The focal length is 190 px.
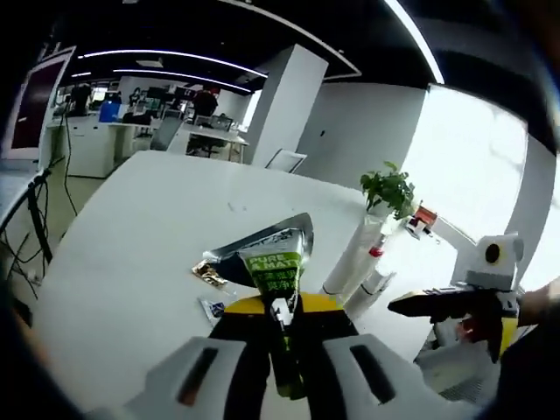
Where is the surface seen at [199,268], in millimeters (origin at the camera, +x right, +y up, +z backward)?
(-150, -106, -297)

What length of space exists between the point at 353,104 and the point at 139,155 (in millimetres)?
3375

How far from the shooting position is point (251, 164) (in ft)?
9.469

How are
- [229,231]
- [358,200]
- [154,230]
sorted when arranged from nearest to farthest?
[154,230], [229,231], [358,200]

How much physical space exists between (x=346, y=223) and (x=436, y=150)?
222.3 cm

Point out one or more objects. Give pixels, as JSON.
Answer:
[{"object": "table", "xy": [122, 262]}]

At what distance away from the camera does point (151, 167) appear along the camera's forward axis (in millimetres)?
608

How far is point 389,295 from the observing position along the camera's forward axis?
0.384 meters

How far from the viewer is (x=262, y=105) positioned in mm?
2724

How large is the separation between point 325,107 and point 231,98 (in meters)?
3.801

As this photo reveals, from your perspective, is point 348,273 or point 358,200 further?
point 358,200

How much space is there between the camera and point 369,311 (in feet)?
1.043

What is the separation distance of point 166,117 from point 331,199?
78.66 inches

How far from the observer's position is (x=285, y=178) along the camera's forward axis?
1120 mm

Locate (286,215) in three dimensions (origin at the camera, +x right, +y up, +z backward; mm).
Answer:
(10, -21, -628)

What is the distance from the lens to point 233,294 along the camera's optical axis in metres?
0.274

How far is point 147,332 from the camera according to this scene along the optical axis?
149 millimetres

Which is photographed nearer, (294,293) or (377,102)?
(294,293)
